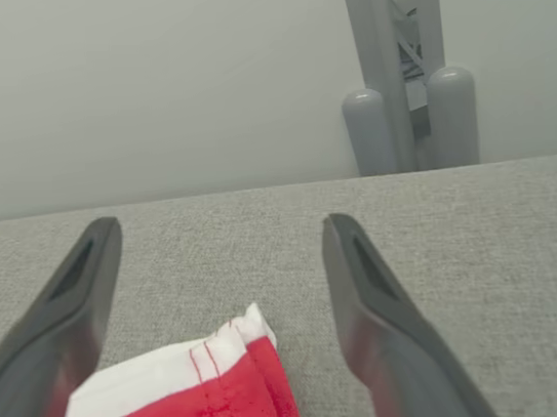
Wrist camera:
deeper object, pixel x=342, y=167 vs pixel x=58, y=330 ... pixel x=342, y=167
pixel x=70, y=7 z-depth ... 0.457m
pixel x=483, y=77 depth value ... 0.459m
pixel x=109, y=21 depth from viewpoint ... 0.461m
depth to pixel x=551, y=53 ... 0.435m
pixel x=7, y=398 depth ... 0.063m
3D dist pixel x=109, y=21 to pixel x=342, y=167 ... 0.278m
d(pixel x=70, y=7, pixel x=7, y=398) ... 0.479m
